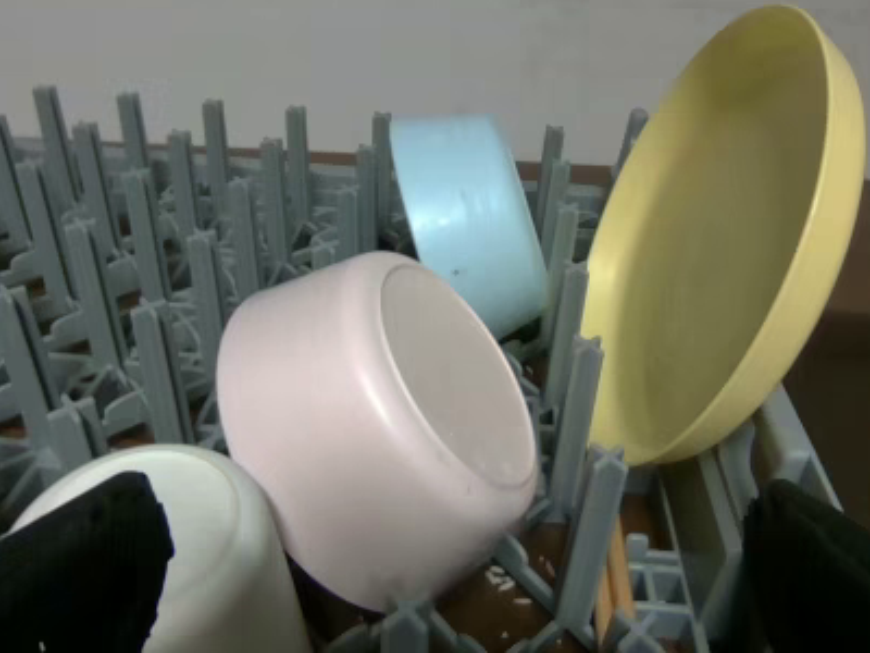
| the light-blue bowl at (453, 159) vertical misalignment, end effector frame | down: 2.2 cm |
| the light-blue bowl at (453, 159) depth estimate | 30.5 cm |
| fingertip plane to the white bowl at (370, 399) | 8.4 cm |
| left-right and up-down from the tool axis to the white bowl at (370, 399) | left: 2.2 cm and down: 4.5 cm |
